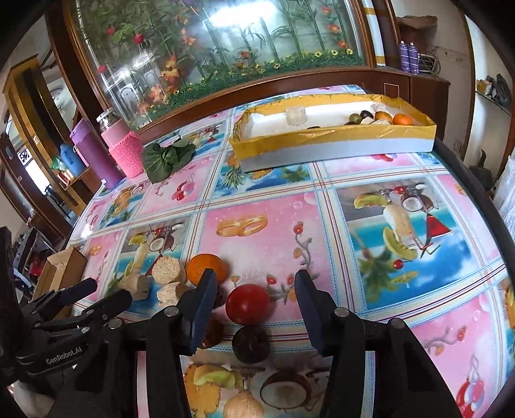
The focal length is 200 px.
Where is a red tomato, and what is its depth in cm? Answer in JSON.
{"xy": [247, 303], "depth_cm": 12.2}
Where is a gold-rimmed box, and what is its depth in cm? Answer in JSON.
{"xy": [334, 137], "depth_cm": 20.0}
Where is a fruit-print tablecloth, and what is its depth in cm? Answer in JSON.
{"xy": [263, 206], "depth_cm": 21.0}
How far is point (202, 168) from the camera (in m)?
0.312
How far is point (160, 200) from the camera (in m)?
0.292
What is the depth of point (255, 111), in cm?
35.0
